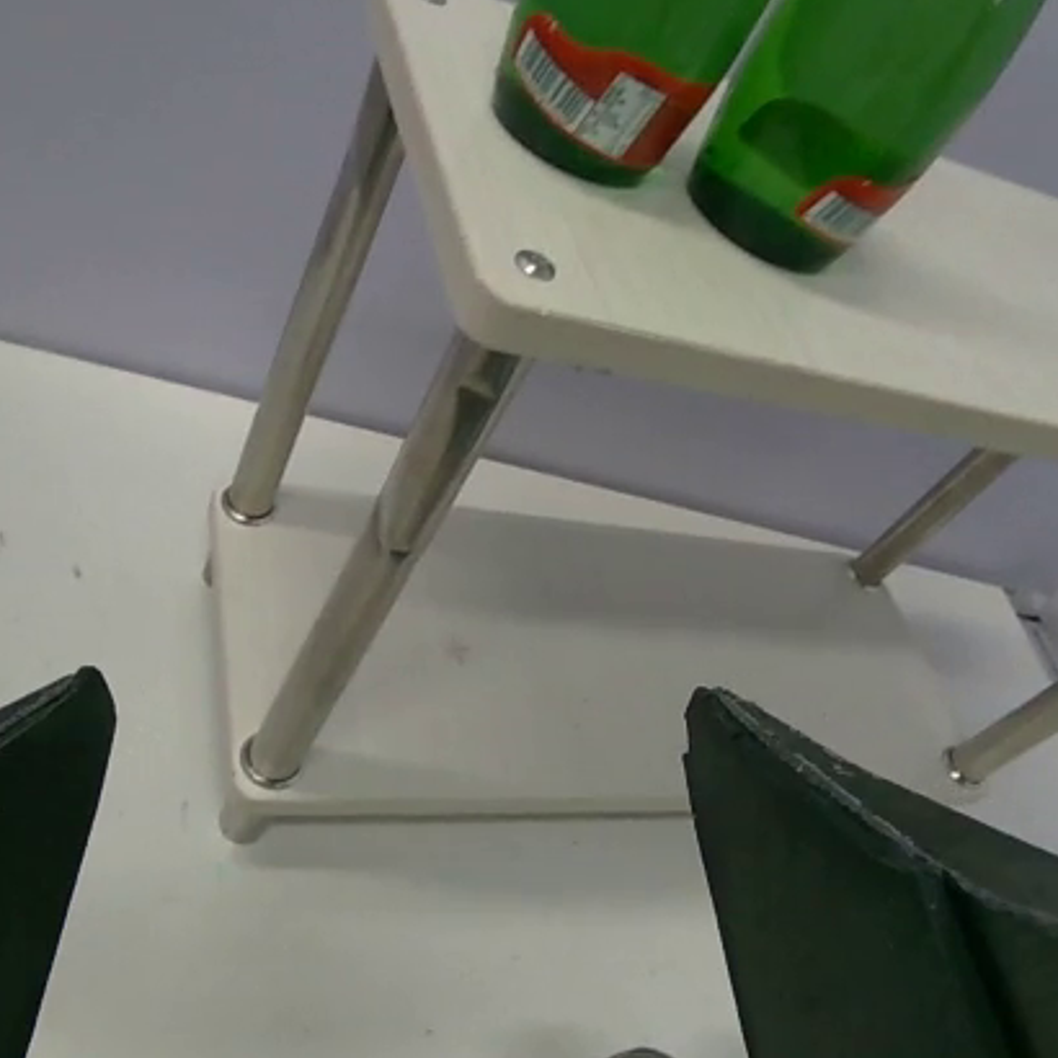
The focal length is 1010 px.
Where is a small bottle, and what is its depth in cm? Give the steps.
Pixel: (878, 55)
Edge pixels: (771, 15), (950, 134)
Span in the image = √((950 − 771)² + (134 − 15)²) = 215 px
Physical span ≈ 6.4 cm
Distance from the camera = focal length × physical span ÷ span in the image = 1010 × 6.4 ÷ 215 = 30.1 cm
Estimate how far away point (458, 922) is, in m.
0.530
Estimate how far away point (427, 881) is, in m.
0.538
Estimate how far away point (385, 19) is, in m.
0.344
